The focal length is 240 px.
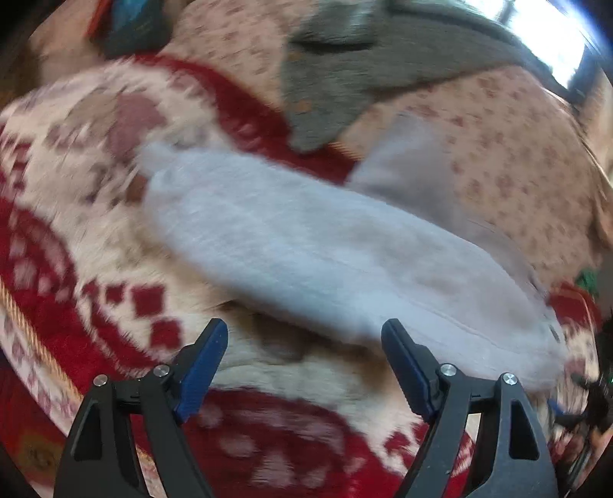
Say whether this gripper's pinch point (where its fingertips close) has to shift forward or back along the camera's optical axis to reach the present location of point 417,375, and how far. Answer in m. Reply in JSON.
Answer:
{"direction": "back", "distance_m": 0.058}

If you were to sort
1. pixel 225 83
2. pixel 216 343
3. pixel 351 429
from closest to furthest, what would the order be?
pixel 216 343, pixel 351 429, pixel 225 83

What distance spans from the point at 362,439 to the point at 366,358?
0.063m

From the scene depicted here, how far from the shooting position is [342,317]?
15.2cm

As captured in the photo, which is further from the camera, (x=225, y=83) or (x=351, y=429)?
(x=225, y=83)

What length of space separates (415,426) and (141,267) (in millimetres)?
264

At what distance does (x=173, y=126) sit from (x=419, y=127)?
1.168 feet

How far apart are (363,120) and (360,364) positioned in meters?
0.414

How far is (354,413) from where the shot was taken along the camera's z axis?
0.444ft

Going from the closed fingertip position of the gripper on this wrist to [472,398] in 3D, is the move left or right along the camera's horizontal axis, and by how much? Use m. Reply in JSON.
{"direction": "right", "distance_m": 0.059}

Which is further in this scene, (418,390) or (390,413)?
(390,413)

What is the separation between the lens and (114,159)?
189 mm

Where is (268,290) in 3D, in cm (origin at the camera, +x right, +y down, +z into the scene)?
(-2.5, 2.3, 15.7)

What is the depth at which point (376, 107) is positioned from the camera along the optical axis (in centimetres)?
37.7

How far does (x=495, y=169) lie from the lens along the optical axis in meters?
0.372

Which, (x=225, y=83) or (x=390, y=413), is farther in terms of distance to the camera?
(x=225, y=83)

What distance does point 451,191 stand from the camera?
0.329 metres

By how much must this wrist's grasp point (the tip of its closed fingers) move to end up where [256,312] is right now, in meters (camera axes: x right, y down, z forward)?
(-0.035, 0.006, 0.039)

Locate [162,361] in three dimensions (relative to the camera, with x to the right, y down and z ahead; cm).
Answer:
(-9.2, 6.7, 12.1)

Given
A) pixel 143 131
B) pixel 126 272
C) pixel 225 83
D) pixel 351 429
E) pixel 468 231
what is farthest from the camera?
pixel 468 231

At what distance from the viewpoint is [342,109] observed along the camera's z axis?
0.356 meters

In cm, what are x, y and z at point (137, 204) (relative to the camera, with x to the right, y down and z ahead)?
(-18.4, -5.8, 20.7)

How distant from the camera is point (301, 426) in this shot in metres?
0.122

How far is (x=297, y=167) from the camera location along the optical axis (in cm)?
38.2

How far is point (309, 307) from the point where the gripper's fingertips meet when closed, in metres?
0.024

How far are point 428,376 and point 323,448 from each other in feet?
0.323
